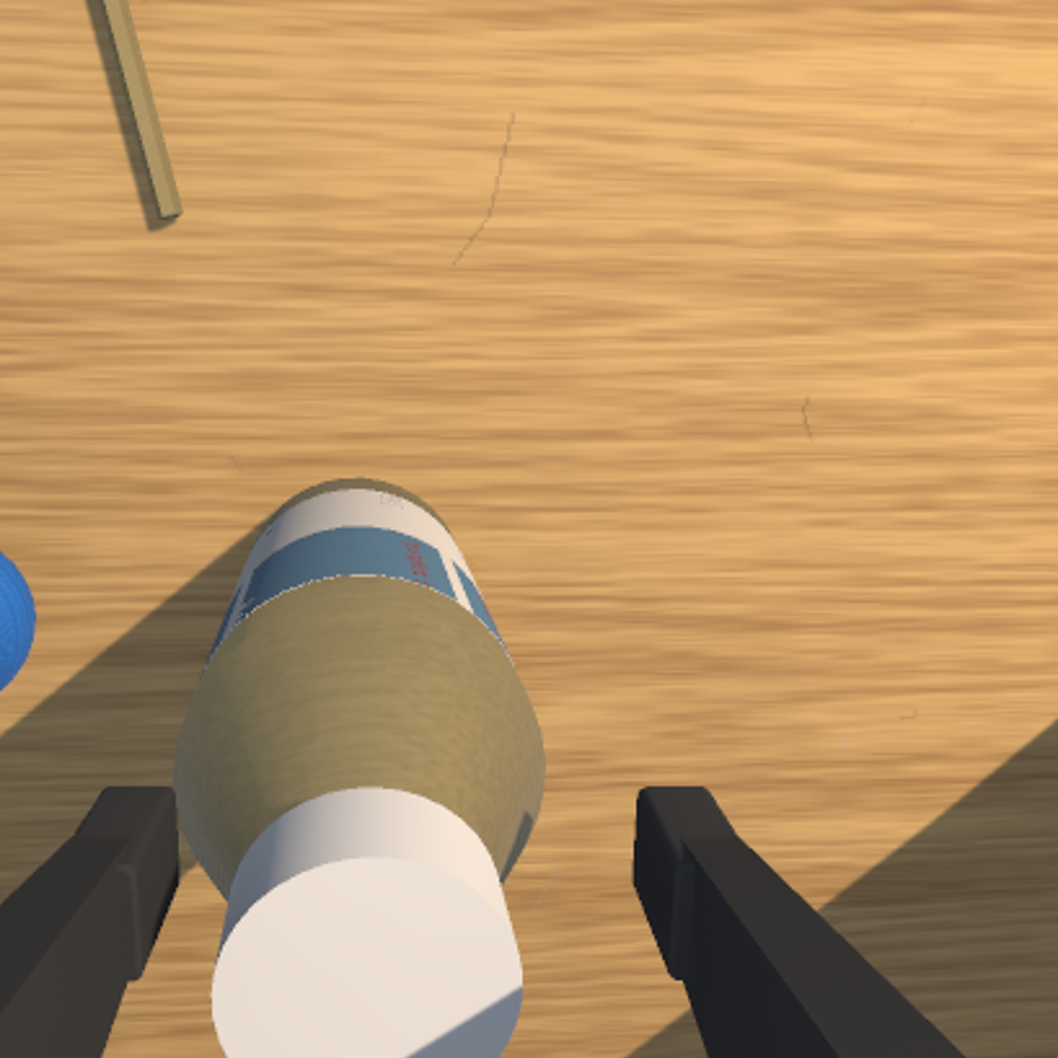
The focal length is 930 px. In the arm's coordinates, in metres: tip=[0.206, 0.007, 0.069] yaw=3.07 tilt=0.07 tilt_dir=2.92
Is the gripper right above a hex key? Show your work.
Hex key: at (128, 58)
Going straight down, the gripper lands at: (392, 712)
Gap right in the image ≈ -0.050 m
Gap up in the image ≈ 0.111 m
Image right, in the arm's axes = (cos(yaw), sin(yaw)) = (cos(3.07), sin(3.07)) = (-0.997, 0.072)
Image up, in the arm's axes = (-sin(yaw), cos(yaw)) = (-0.072, -0.997)
Move = gap right · image right + gap up · image up = -0.050 · (-0.997, 0.072) + 0.111 · (-0.072, -0.997) = (0.042, -0.114) m
Target = tip + move = (0.206, 0.007) + (0.042, -0.114) = (0.248, -0.107) m
Length of the move = √(0.042² + (-0.114)²) = 0.121 m
Lined up (within 0.02 m)? 0.121 ≥ 0.02, so no
